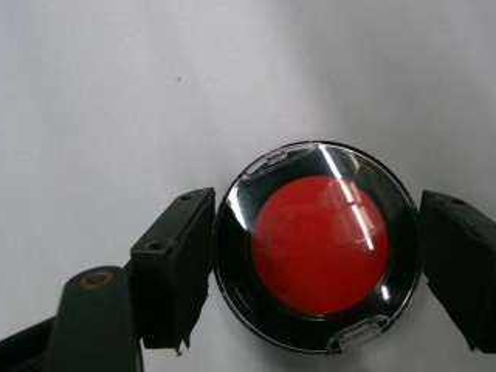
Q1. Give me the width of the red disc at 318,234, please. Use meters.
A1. 0.033 m

